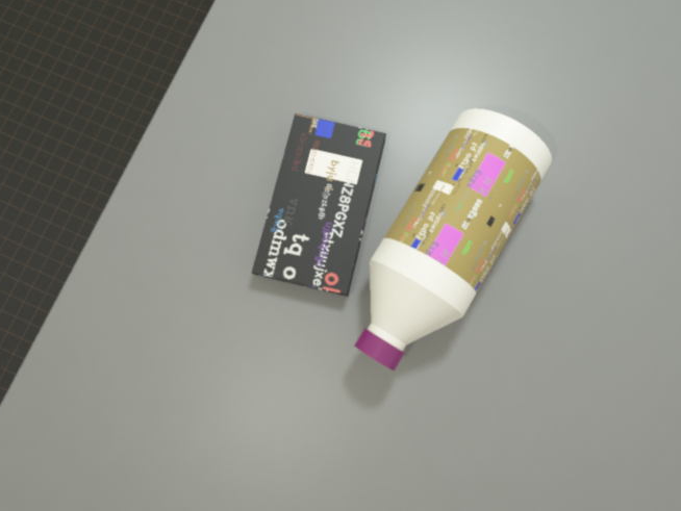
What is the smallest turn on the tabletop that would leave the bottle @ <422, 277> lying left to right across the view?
about 58 degrees

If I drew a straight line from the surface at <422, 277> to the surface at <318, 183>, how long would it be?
about 4.3 inches

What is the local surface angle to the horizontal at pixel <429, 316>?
about 46 degrees

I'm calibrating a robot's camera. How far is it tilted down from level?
about 82 degrees

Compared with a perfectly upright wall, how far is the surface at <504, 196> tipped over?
about 62 degrees

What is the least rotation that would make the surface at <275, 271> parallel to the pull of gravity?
about 89 degrees

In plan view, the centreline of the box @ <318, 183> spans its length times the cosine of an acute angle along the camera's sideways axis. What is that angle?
about 76 degrees

